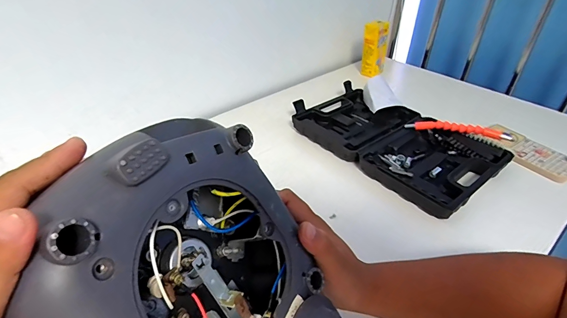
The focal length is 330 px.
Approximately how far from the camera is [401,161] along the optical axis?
0.573m

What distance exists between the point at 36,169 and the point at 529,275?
401 millimetres

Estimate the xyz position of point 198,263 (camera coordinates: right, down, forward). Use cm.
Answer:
(-5.6, 6.9, 22.0)

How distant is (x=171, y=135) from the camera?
21.8 cm

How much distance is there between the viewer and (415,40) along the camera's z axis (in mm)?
1130

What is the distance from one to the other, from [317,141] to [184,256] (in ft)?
1.422

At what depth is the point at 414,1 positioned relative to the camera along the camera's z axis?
43.05 inches

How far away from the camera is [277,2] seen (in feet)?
3.770

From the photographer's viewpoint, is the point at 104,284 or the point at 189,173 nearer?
the point at 104,284

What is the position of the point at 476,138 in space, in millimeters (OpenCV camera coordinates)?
(348, -36, 599)

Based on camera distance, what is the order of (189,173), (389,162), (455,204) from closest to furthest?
1. (189,173)
2. (455,204)
3. (389,162)

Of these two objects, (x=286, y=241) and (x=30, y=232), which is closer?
(x=30, y=232)

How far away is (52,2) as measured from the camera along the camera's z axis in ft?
2.832

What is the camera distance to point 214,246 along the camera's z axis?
0.823ft

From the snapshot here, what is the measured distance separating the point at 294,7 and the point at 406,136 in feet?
2.385

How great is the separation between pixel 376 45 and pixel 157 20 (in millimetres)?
812

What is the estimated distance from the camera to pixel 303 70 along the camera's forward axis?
1.271 m

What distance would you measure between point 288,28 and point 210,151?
3.532 feet

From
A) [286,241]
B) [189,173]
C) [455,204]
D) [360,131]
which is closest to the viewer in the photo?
[189,173]

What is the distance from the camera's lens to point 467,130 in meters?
0.599

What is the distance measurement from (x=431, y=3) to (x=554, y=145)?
1.702 ft

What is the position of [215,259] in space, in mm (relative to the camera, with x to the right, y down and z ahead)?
(-51, 76, 251)
